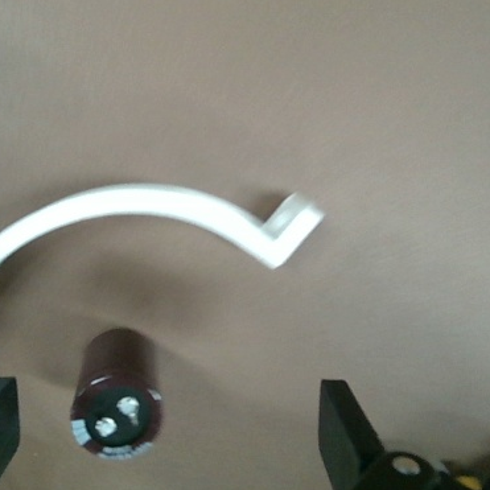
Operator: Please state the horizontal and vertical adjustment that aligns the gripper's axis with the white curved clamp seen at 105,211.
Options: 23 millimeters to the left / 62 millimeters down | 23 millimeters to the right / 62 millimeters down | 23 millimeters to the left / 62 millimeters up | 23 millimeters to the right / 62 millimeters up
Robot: 23 millimeters to the left / 62 millimeters up
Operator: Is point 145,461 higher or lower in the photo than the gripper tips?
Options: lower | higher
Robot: lower
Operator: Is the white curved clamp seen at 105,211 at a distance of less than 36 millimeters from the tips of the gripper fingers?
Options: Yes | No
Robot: No
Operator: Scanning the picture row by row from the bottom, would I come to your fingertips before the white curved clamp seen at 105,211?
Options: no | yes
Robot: yes
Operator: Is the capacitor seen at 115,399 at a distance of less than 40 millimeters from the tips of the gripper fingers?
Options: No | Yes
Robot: Yes
